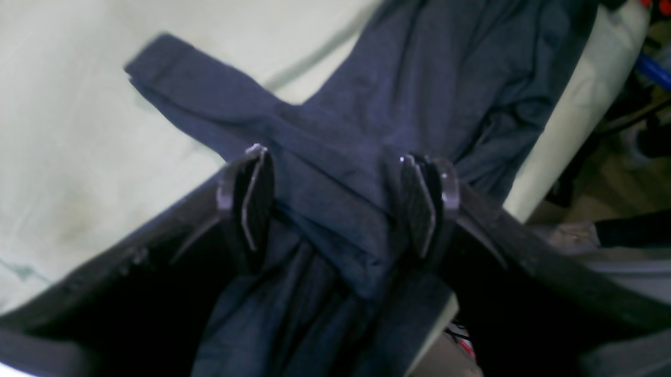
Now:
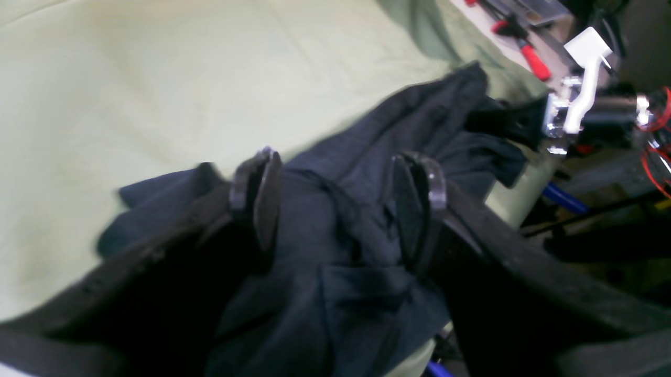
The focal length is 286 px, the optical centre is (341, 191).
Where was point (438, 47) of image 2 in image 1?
out of view
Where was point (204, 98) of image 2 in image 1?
[205, 29]
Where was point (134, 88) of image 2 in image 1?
[135, 32]
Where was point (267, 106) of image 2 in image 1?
[272, 24]
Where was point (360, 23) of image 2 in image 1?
out of view
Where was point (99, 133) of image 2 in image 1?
[113, 87]
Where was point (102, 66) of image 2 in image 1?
[100, 16]
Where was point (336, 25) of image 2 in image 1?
out of view
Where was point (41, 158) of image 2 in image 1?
[70, 121]
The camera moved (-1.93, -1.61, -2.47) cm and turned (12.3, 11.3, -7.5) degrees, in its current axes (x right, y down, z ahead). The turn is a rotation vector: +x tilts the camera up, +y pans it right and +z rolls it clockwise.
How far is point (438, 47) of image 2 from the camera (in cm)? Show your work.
Same point in image 1: out of view, so can't triangulate
Depth by eye ≈ 40.4 cm
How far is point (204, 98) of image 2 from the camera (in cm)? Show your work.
Same point in image 1: (205, 29)
Lens distortion: small
Without the rotation = (205, 29) rotated by (-12.3, -11.3, 7.5) degrees = (167, 70)
Shift in x = 167 − 204 = -37 px
Pixels from centre = 167 − 341 = -174 px
Depth = (focal length × move right − pixels from centre × move ahead) / shift = (286 × (-1.93) − (-174) × (-2.47)) / (-37) = (-551.98 − 429.78) / (-37) = -981.76 / (-37) = 26.5 cm
